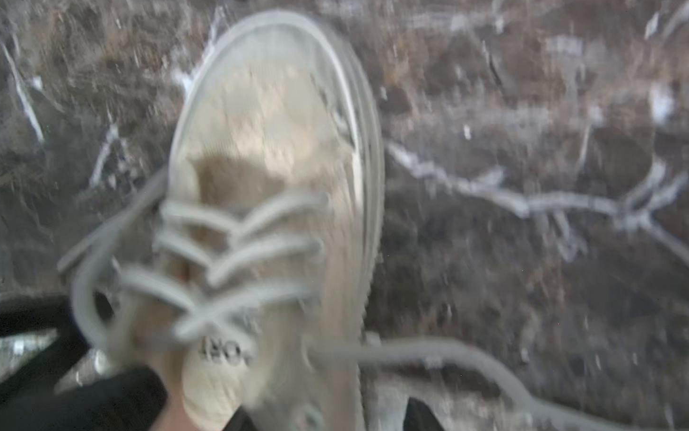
What distance separates point (x=384, y=53) from the camera in centimetres? No need to be exact.
~17 cm
camera to point (x=523, y=420) distance pls
I need it in centimetres. No need to be exact.
~14 cm
Point (x=653, y=261) — depth in centimetres? No need to be exact.
~14 cm
Less than 22 cm between the lens and point (x=622, y=239)? Write 1 for yes and 0 for no.
1
